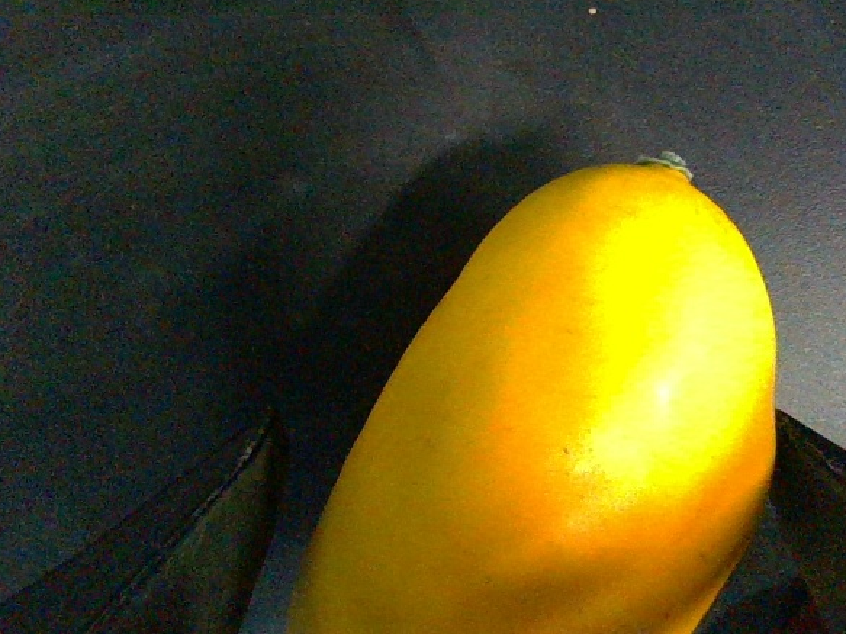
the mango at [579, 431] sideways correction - right 0.6 centimetres
